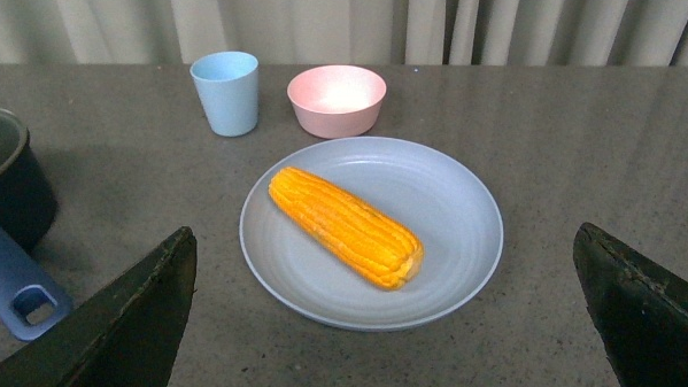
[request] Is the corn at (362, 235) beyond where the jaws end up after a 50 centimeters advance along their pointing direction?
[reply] No
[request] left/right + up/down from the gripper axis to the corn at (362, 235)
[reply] Right by 0.4 centimeters, down by 17.9 centimeters
